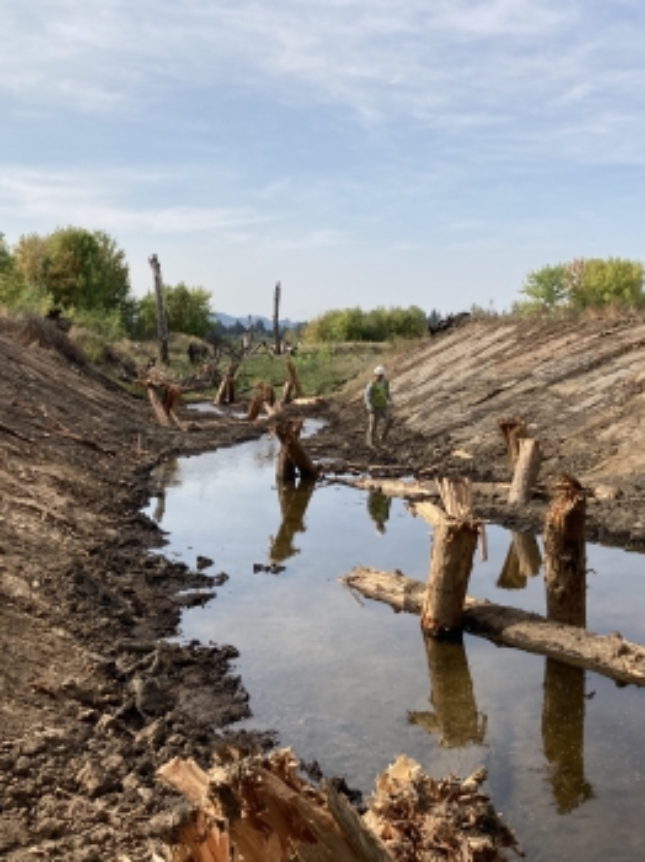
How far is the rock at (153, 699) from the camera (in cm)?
821.1
